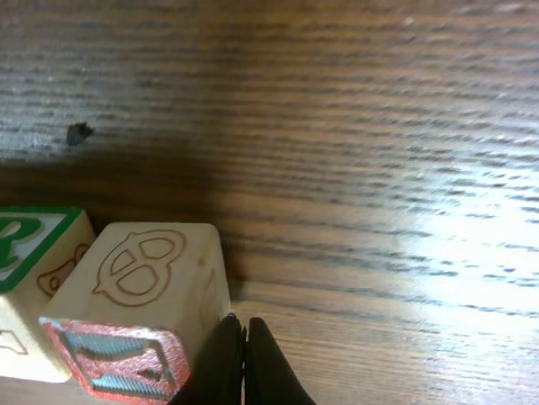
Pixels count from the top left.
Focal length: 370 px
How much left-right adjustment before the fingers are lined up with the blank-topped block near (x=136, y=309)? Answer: The side offset from the fingertips to the blank-topped block near (x=136, y=309) works out to 0.8 in to the left.
